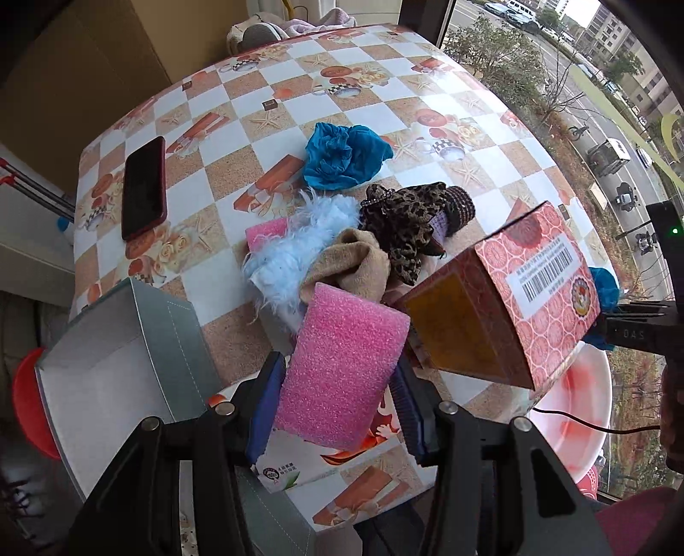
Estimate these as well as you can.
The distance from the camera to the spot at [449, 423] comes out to 6.8 centimeters.
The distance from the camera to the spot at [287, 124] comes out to 29.1 centimeters.
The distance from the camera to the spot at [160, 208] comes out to 25.7 centimeters.
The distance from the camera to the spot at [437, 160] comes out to 28.4 centimeters.
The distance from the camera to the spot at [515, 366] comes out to 10.2 centimeters.
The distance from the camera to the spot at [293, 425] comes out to 10.3 centimeters.
